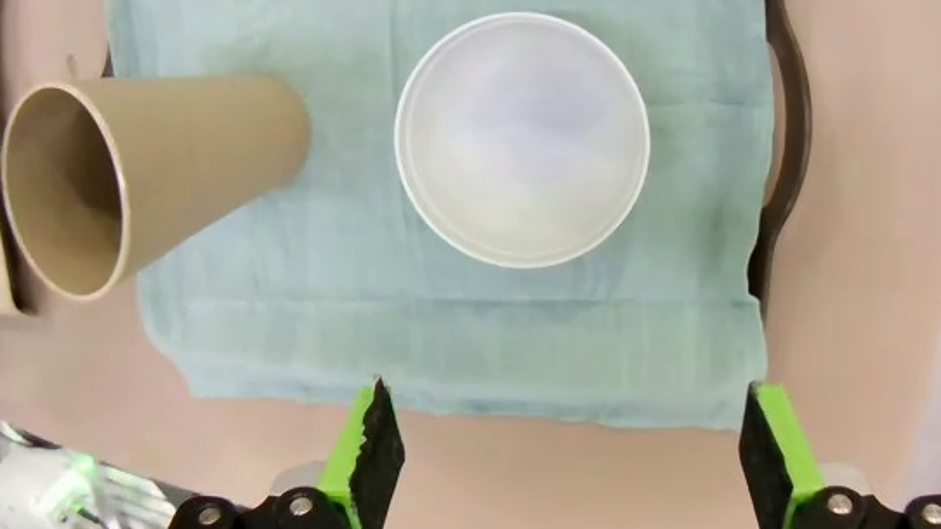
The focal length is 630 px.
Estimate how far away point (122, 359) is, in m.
0.418
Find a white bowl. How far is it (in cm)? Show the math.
Pixel: (521, 141)
Edge pixels: (394, 140), (650, 140)
Size in pixels = 650 - 394 = 256 px
True size ~ 11.5 cm
Depth = focal length * true size / size in pixels = 630 * 11.5 / 256 = 28.3 cm
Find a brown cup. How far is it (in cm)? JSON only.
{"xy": [144, 182], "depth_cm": 19.6}
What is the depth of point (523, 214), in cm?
30.8
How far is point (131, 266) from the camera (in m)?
0.201
